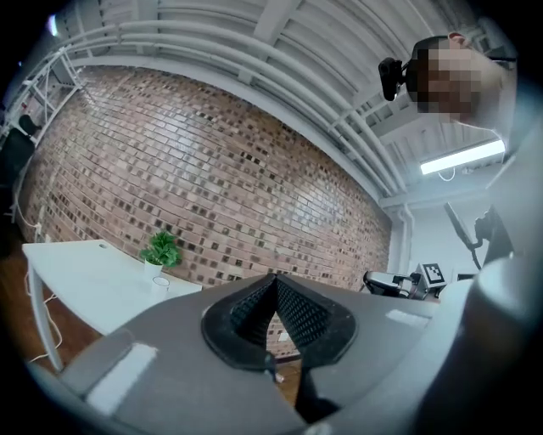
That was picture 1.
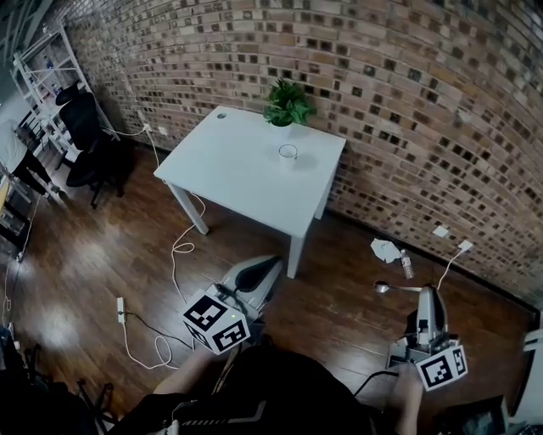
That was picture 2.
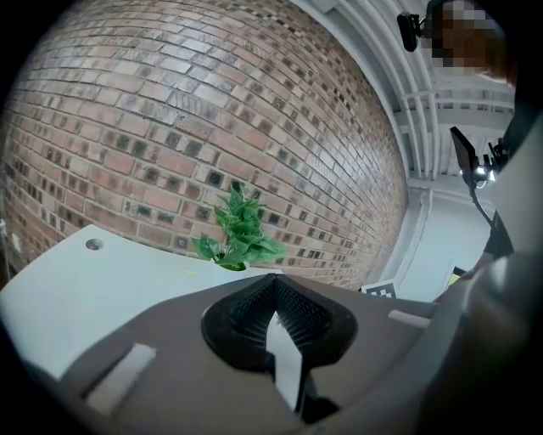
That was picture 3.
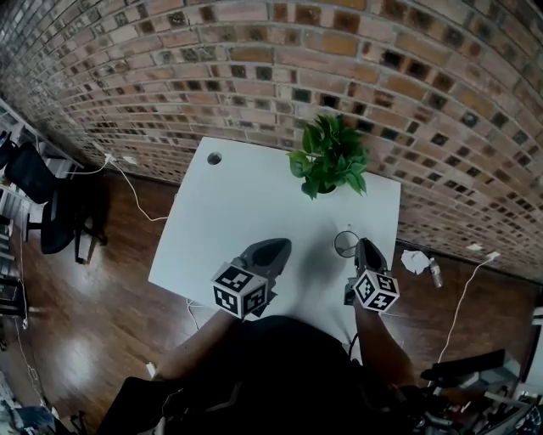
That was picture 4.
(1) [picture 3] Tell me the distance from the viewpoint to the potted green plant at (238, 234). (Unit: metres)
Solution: 0.31 meters.
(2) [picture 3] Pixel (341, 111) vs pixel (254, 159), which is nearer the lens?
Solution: Pixel (254, 159).
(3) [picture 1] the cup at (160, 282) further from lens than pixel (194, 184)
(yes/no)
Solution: No.
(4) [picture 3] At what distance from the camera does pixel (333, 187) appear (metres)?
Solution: 0.65 meters.
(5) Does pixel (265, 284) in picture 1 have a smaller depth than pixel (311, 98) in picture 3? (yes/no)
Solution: Yes.
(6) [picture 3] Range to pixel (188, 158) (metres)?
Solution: 0.33 meters.
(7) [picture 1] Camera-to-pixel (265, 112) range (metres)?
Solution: 1.12 meters.
